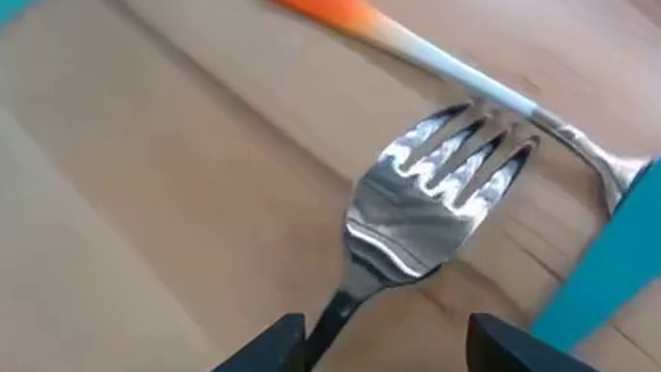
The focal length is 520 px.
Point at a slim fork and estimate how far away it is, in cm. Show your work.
Pixel: (421, 205)
Edge pixels: (353, 197), (438, 269)
Size in the image = √((438 - 353)² + (269 - 197)²) = 111 px
True size ≈ 2.4 cm
Distance = focal length · true size / size in the image = 520 · 2.4 / 111 = 11.2 cm
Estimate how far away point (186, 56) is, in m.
0.158
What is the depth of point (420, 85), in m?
0.147
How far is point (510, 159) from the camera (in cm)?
12.5
